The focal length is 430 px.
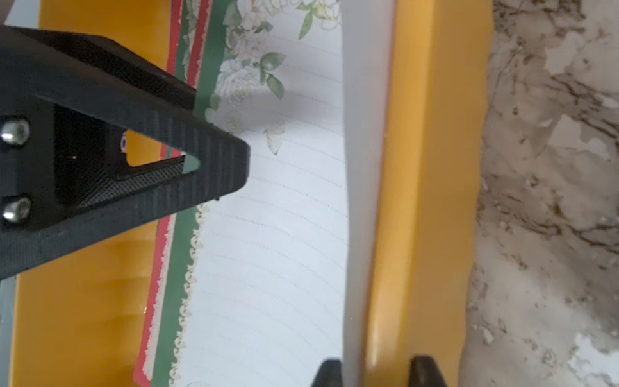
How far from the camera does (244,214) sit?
0.561 ft

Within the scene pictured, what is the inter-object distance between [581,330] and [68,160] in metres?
0.153

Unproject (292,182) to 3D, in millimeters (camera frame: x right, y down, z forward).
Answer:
(-5, -4, 158)

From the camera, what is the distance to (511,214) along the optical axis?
13.5 centimetres

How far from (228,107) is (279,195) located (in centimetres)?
3.5

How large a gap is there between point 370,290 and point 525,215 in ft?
0.229

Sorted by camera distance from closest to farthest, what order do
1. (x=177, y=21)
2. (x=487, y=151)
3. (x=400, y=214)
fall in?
(x=400, y=214)
(x=487, y=151)
(x=177, y=21)

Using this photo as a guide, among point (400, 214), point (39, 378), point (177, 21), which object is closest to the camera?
point (400, 214)

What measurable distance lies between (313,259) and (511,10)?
0.344 feet

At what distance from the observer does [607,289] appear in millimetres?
116

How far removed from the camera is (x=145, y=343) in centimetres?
28.0

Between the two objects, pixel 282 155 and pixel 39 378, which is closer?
pixel 282 155

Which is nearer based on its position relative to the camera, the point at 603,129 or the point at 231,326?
the point at 603,129

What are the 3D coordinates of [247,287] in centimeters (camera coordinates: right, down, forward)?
(-2.2, 3.3, 17.4)

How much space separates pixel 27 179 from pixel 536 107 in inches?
5.67

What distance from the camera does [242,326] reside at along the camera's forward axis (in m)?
0.178

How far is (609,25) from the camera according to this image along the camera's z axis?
0.111m

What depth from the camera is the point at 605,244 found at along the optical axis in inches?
4.56

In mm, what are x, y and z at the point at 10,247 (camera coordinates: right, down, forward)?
(-73, 11, 119)

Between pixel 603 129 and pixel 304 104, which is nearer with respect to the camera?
pixel 603 129

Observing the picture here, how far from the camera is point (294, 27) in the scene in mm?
148

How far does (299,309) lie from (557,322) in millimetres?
87

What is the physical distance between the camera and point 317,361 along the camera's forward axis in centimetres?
17.0
